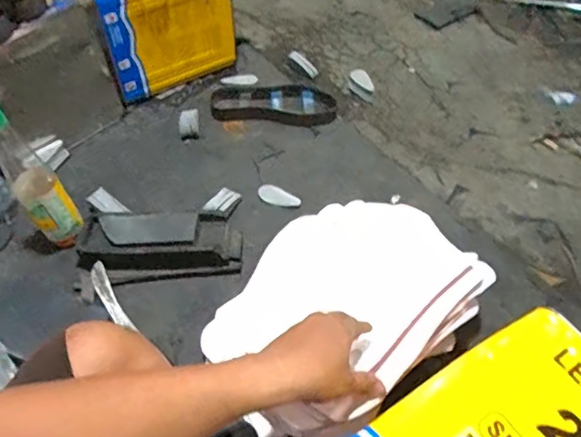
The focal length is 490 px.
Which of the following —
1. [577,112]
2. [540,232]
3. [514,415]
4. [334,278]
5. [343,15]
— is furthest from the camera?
[343,15]

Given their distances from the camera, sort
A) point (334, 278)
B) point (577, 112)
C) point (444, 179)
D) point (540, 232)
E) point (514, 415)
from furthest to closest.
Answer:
point (577, 112), point (444, 179), point (540, 232), point (334, 278), point (514, 415)

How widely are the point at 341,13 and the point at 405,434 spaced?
103.9 cm

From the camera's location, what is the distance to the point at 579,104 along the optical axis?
982 millimetres

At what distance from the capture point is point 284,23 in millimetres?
1153

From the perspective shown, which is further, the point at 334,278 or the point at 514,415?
the point at 334,278

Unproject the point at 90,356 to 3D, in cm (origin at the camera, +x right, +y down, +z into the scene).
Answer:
(-16.5, 11.4, 40.7)

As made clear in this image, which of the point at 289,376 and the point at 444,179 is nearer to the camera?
the point at 289,376

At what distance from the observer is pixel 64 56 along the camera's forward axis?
0.836m

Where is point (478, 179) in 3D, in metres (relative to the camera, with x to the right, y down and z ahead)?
(0.330, -0.068, 0.864)

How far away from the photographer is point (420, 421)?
0.393 metres

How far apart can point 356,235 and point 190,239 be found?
235 mm

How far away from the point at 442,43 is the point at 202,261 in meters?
0.762

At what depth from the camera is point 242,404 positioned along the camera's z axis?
0.386m

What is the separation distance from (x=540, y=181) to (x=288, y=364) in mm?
647

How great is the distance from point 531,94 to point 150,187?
2.537 feet

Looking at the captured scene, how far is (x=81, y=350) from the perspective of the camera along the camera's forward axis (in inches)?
16.08

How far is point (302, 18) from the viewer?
117.9 cm

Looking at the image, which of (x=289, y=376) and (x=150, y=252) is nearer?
(x=289, y=376)

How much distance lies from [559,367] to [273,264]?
36.0 centimetres

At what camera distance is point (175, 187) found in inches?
32.30

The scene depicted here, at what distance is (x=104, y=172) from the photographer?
85.5 centimetres

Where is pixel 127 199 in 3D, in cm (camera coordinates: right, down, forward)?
(-26.9, -3.1, 81.2)
